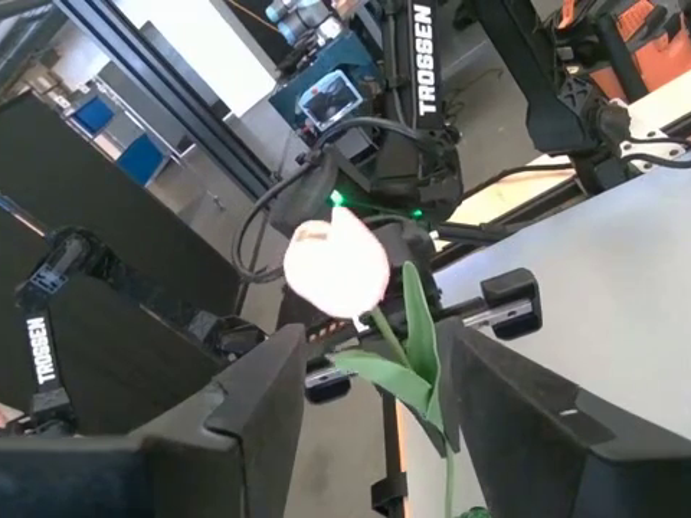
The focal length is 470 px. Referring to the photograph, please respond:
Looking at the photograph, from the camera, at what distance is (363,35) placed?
2.41 meters

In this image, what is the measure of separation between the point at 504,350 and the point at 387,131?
357 millimetres

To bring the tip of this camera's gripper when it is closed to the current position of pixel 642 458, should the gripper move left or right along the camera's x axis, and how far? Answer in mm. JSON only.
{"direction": "right", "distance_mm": 24}

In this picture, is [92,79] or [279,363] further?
[92,79]

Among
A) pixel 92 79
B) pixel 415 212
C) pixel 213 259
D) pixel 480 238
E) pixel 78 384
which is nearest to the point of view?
pixel 415 212

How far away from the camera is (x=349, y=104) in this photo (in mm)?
2606

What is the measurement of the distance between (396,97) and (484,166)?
6.607ft

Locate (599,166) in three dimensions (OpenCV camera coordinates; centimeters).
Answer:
(32.0, -11.7, 58.9)

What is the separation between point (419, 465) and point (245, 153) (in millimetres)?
422

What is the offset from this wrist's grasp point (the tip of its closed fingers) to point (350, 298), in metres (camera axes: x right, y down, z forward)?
(-0.007, -0.005, 0.060)

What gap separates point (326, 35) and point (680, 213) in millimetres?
2201

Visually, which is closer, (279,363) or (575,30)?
(279,363)

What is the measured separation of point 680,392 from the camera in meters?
0.41

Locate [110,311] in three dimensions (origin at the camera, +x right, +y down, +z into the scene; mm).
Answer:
(-1181, 263, 2303)

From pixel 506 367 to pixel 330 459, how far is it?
5.925 ft

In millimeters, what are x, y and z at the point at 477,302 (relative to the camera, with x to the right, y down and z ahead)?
(91, 30, 324)

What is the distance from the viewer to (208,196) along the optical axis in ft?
12.59

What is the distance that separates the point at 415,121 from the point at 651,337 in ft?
1.03

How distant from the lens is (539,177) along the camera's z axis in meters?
0.71

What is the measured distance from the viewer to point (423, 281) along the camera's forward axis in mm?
323

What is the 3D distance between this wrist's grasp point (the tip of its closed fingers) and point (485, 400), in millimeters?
30

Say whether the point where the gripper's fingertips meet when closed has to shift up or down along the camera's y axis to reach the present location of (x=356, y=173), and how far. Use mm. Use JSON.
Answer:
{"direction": "up", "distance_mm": 89}

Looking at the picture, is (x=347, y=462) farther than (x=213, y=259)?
No

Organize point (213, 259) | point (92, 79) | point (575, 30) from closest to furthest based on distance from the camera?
point (575, 30), point (213, 259), point (92, 79)

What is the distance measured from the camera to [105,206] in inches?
101.90

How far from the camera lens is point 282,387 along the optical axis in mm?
78

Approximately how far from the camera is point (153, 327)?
246.9 centimetres
